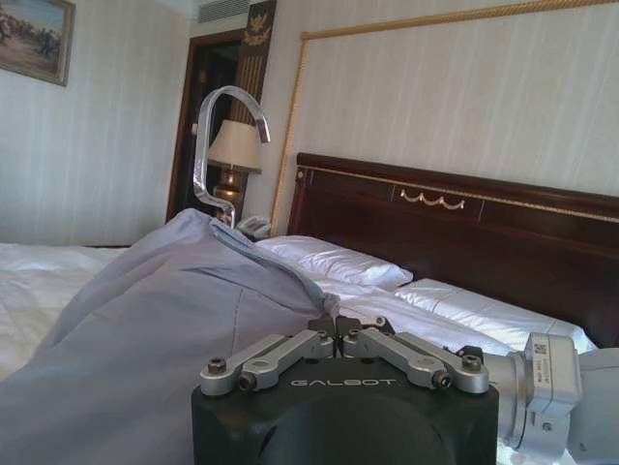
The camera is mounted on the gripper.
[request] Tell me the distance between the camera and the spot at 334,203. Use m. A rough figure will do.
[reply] About 2.4 metres from the camera.
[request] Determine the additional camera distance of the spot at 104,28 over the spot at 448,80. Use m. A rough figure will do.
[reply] 1.1 metres more distance.
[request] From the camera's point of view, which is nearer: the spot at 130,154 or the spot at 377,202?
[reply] The spot at 377,202 is nearer the lens.
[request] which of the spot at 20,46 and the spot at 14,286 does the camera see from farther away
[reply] Looks like the spot at 20,46.
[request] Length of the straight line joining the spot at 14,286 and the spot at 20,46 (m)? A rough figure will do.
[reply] I'd say 2.6 metres.
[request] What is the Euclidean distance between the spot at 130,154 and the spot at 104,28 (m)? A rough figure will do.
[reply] approx 1.0 metres
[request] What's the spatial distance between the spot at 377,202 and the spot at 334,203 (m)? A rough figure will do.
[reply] 0.3 metres or so.
